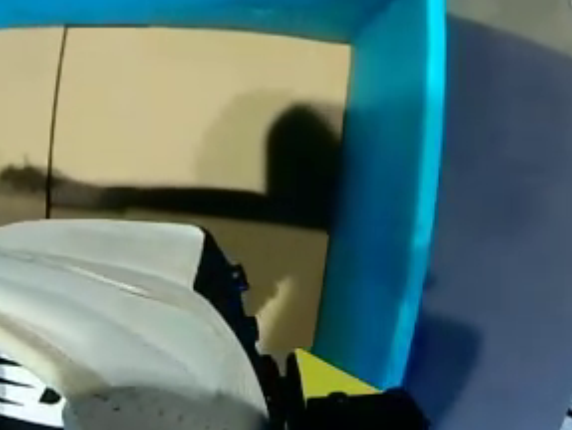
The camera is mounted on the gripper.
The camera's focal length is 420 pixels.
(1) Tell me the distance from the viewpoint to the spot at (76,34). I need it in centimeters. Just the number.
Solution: 26.0
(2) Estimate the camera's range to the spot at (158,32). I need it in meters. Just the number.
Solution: 0.267
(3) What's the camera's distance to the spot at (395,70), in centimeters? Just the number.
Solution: 19.4
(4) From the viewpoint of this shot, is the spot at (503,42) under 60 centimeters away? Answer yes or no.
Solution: Yes
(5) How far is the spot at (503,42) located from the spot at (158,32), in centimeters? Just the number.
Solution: 28.1
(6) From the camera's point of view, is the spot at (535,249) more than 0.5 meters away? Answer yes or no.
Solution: No
